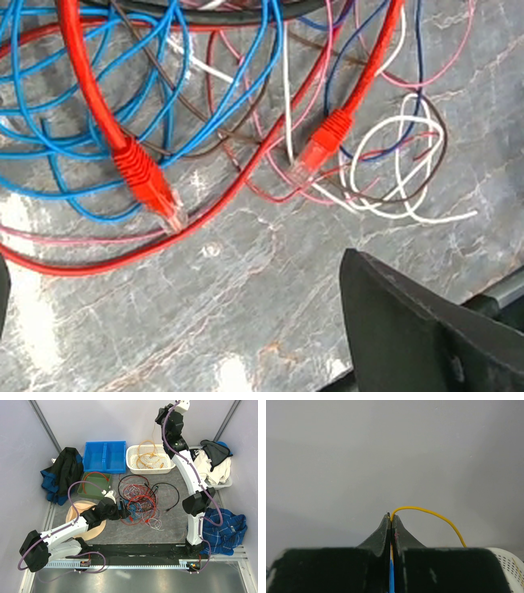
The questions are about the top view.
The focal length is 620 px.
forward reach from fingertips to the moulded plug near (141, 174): 7 cm.
